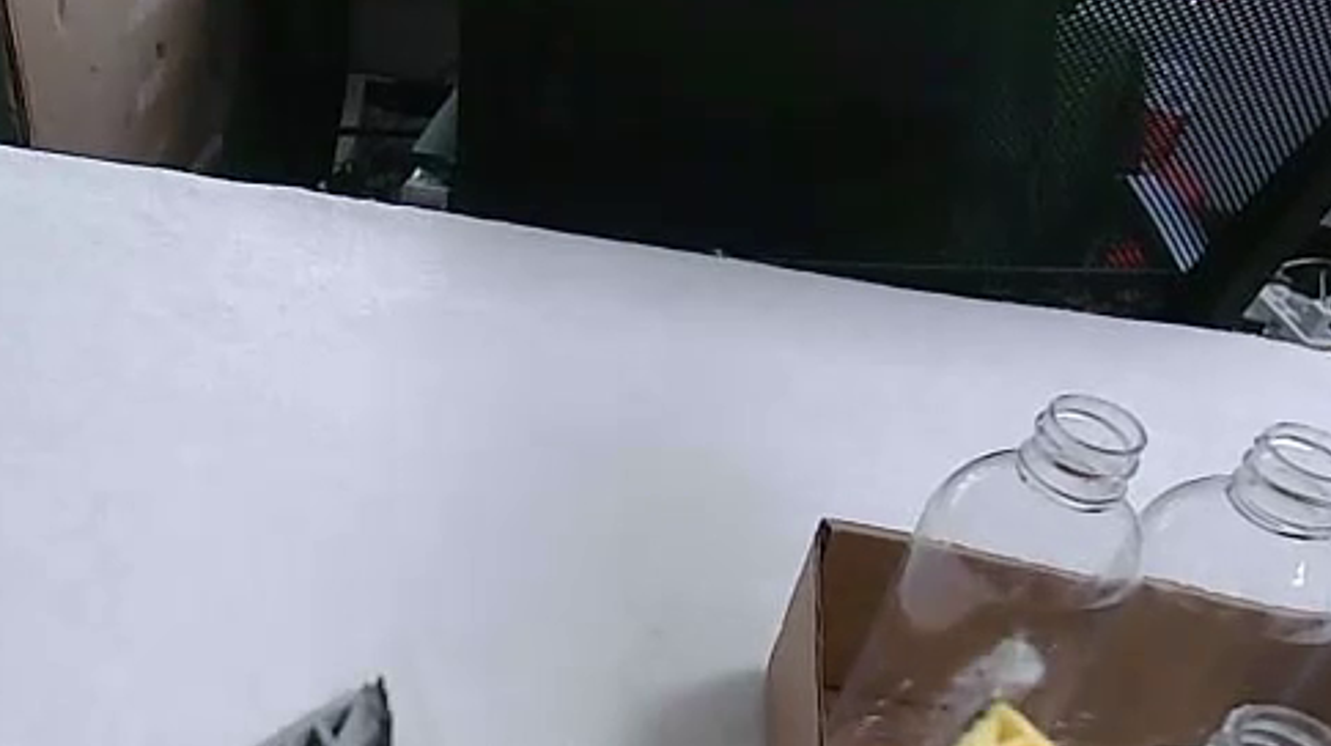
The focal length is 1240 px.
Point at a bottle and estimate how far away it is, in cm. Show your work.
Location: (970, 626)
Endpoints: (909, 553), (1063, 667)
Size in the image = sqrt((1063 - 909)^2 + (667 - 553)^2) = 192 px
Physical size: about 4.6 cm
Distance from the camera = focal length * physical size / size in the image = 1240 * 4.6 / 192 = 29.7 cm
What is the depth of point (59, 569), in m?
0.390
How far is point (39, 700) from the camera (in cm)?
35.0
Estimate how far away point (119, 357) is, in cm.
48.0
